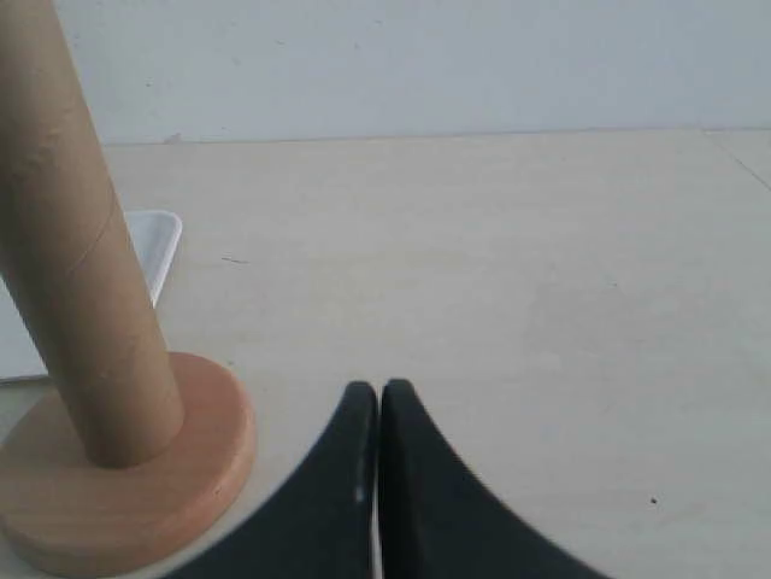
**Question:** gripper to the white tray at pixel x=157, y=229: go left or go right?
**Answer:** The white tray at pixel x=157, y=229? left.

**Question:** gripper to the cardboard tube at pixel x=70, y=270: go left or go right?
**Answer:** The cardboard tube at pixel x=70, y=270? left.

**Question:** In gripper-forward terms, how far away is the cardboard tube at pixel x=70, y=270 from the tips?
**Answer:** It's 0.116 m.

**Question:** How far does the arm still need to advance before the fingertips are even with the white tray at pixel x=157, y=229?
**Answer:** I'd say 0.384 m.

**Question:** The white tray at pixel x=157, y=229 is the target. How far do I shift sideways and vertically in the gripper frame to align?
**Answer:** You'd move 0.187 m left and 0.078 m down.

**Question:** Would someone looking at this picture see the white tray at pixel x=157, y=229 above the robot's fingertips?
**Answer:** Yes.

